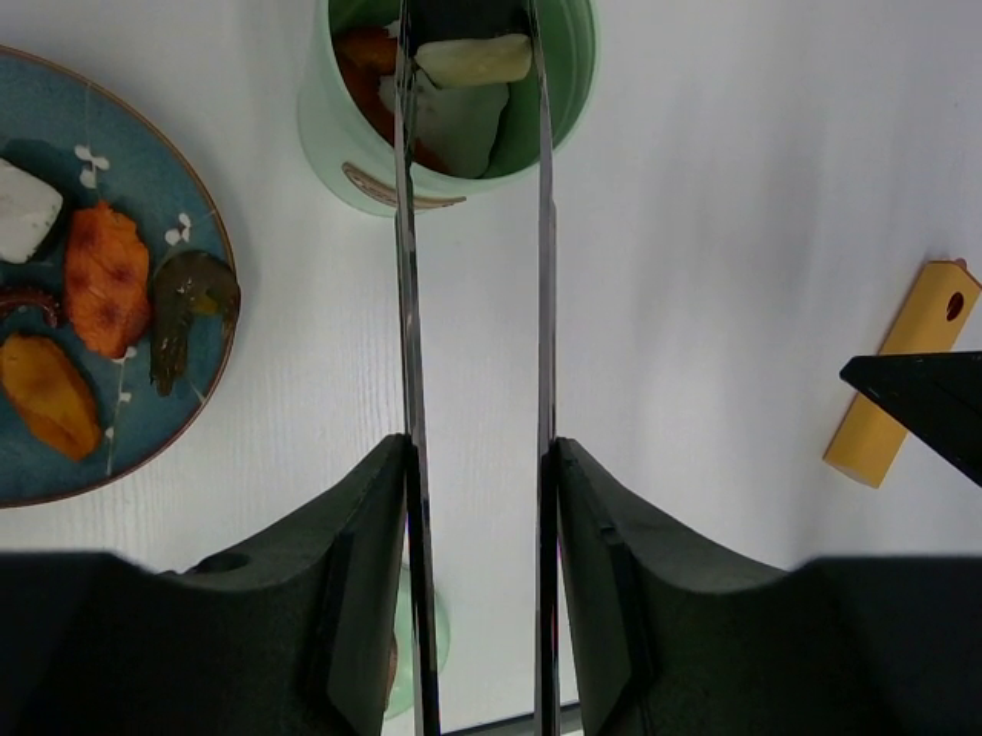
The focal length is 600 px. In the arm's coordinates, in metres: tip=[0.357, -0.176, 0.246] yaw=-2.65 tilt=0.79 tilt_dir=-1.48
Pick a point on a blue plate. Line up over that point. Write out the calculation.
Blue plate: pixel (63, 115)
Going straight down, the gripper lands at: (350, 350)
Error right in the image ≈ -0.134 m
Error up in the image ≈ 0.118 m
Image right, in the arm's axes = (cos(yaw), sin(yaw)) = (cos(-2.65), sin(-2.65)) = (-0.882, -0.472)
Image up, in the arm's axes = (-sin(yaw), cos(yaw)) = (0.472, -0.882)
Move = error right × image right + error up × image up = -0.134 × (-0.882, -0.472) + 0.118 × (0.472, -0.882) = (0.174, -0.041) m
Goal = tip + move = (0.357, -0.176) + (0.174, -0.041) = (0.531, -0.217) m
Length of the move = √(0.174² + (-0.041)²) = 0.179 m
Already lined up (within 0.02 m)? 0.179 ≥ 0.02, so no
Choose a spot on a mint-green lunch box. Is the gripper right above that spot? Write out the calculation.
Mint-green lunch box: pixel (353, 144)
Going straight down, the gripper lands at: (350, 350)
Error right in the image ≈ -0.014 m
Error up in the image ≈ 0.095 m
Image right, in the arm's axes = (cos(yaw), sin(yaw)) = (cos(-2.65), sin(-2.65)) = (-0.882, -0.472)
Image up, in the arm's axes = (-sin(yaw), cos(yaw)) = (0.472, -0.882)
Move = error right × image right + error up × image up = -0.014 × (-0.882, -0.472) + 0.095 × (0.472, -0.882) = (0.057, -0.077) m
Goal = tip + move = (0.357, -0.176) + (0.057, -0.077) = (0.414, -0.253) m
Length of the move = √(0.057² + (-0.077)²) = 0.096 m
Lined up (within 0.02 m)? 0.096 ≥ 0.02, so no
